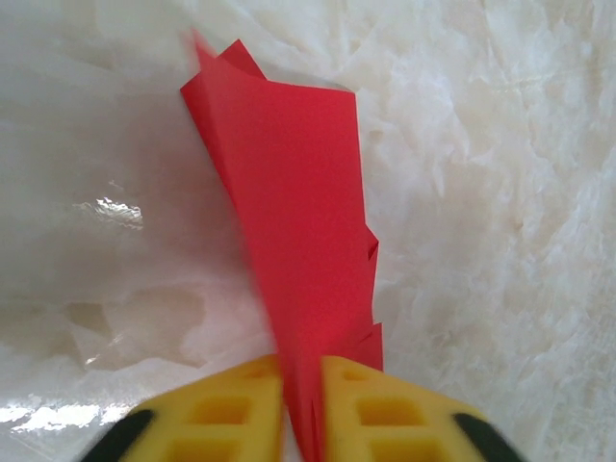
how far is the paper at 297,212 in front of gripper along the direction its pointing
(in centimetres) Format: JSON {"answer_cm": 5.9}
